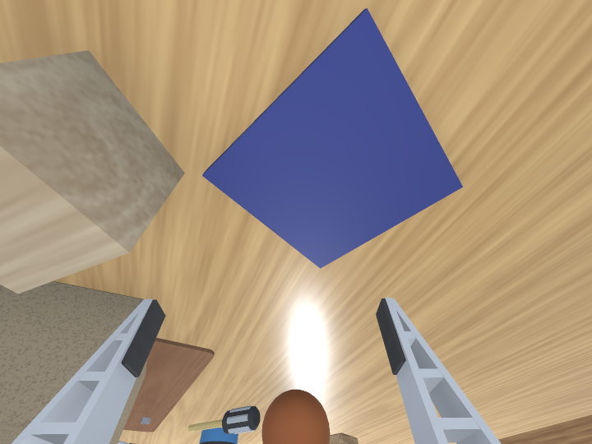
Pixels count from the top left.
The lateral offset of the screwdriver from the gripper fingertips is 60mm left.
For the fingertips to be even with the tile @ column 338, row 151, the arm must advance 29mm.
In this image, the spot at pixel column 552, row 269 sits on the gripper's right.
